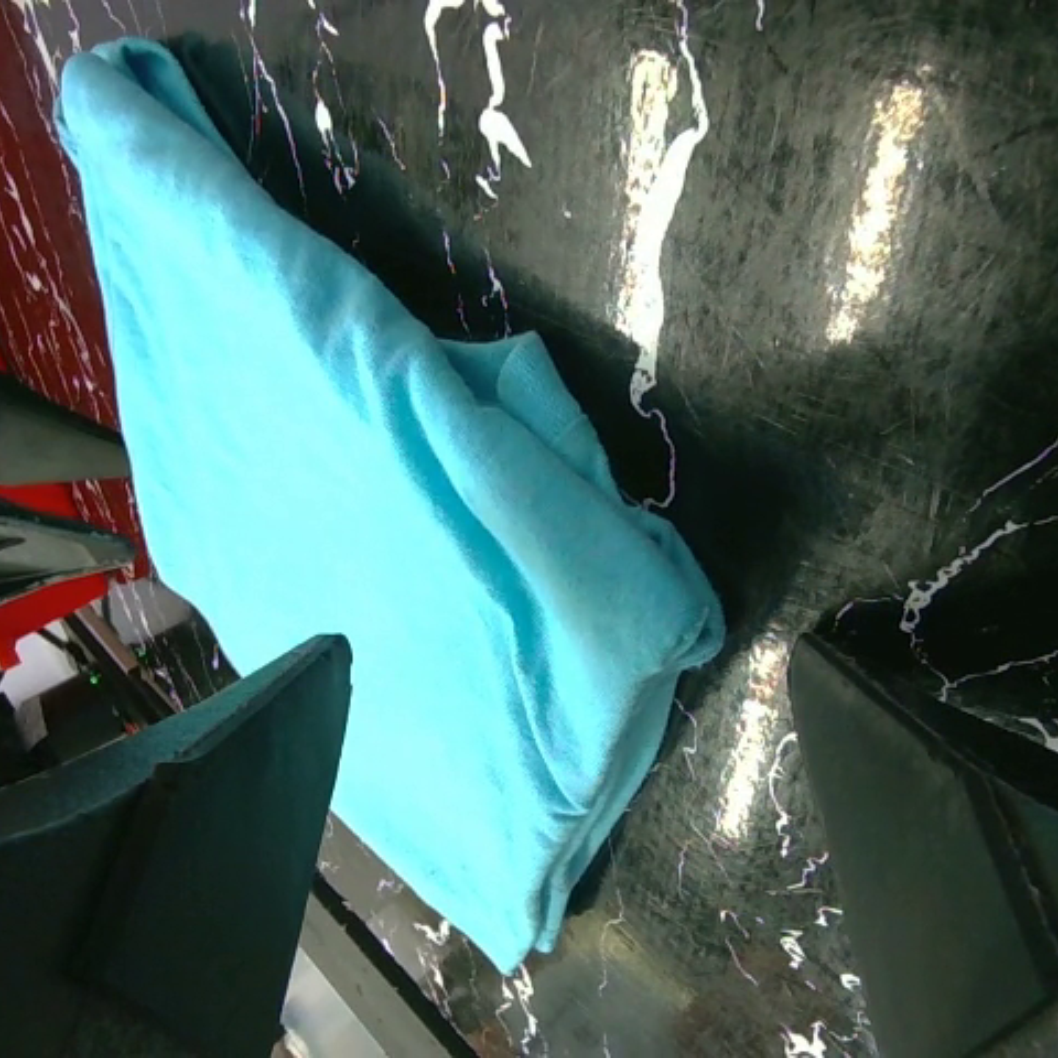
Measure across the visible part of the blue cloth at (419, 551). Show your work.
Actual size ≈ 21.9 cm
Opposite edges: (64, 70), (615, 817)
Size in the image = √((615 - 64)² + (817 - 70)²) = 928 px
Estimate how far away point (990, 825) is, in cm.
7.9
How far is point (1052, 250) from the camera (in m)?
0.098
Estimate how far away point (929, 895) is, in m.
0.093
